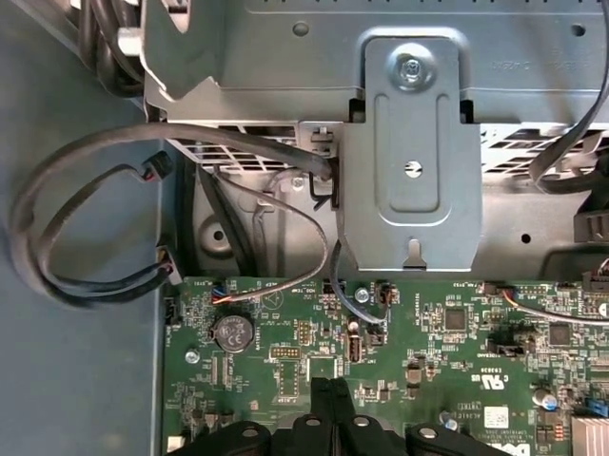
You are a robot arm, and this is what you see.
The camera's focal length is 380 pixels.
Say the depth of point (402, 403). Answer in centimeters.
20.7 centimeters or so.
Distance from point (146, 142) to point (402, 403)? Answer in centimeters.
They're about 19.1 centimeters apart.
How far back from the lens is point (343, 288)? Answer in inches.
Close to 8.3 inches.
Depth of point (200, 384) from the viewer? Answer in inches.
It's about 8.3 inches away.
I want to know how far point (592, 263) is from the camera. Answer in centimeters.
I'd say 22.2 centimeters.
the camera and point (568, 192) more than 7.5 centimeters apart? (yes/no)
yes
